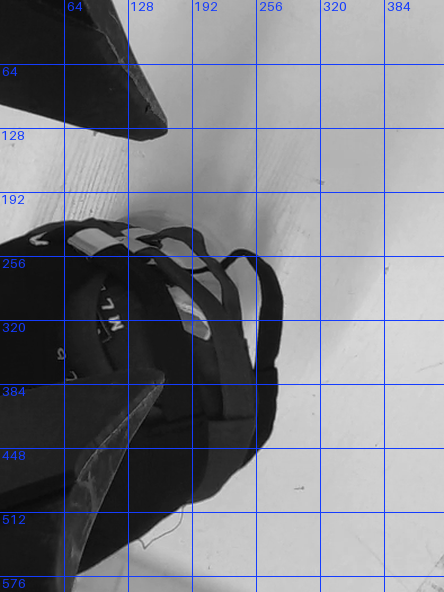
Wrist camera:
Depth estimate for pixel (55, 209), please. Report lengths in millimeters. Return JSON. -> {"result_mm": 408}
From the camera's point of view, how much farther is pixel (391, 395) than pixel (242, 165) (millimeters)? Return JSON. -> {"result_mm": 58}
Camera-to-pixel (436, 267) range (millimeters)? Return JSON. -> {"result_mm": 403}
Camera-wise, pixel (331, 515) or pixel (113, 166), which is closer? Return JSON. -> {"result": "pixel (113, 166)"}
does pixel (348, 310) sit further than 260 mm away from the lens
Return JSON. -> {"result": true}
